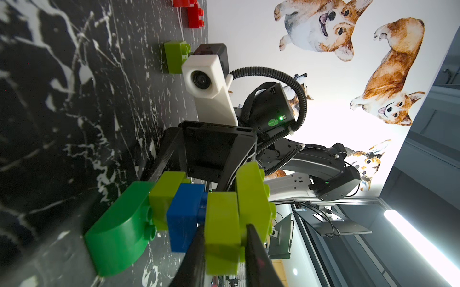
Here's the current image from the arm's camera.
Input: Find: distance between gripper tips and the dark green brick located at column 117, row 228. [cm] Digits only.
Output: 6.0
